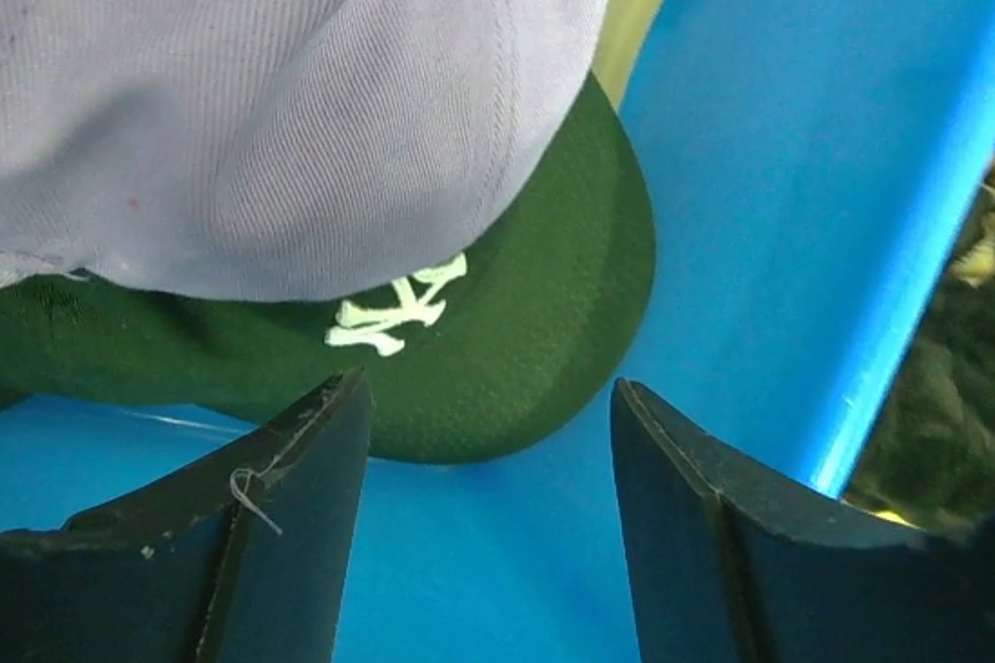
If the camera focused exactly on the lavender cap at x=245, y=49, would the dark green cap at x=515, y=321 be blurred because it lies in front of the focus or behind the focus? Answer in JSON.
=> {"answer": "behind the focus"}
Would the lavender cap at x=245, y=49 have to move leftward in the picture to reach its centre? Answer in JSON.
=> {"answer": "no"}
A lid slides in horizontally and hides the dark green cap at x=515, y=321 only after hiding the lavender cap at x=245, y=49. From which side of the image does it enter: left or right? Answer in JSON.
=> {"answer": "left"}
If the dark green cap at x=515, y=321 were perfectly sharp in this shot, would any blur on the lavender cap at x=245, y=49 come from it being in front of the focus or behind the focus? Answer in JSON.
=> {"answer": "in front of the focus"}
